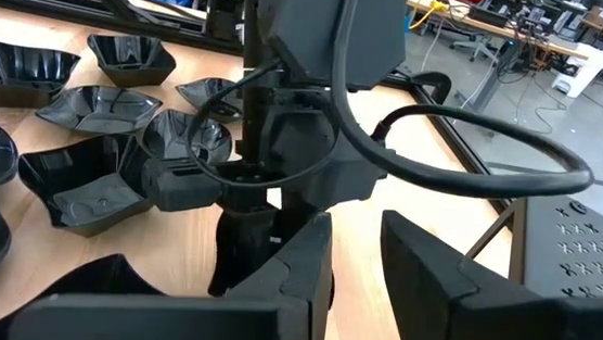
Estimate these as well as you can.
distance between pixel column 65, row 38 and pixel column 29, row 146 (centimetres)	24.6
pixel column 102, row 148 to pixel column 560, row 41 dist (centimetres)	336.8
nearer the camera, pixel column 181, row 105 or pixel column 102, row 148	pixel column 102, row 148
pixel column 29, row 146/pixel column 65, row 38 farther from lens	pixel column 65, row 38
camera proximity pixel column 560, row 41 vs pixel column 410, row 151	pixel column 410, row 151
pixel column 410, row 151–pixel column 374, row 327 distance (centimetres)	29.1
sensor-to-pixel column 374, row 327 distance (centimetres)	28.3
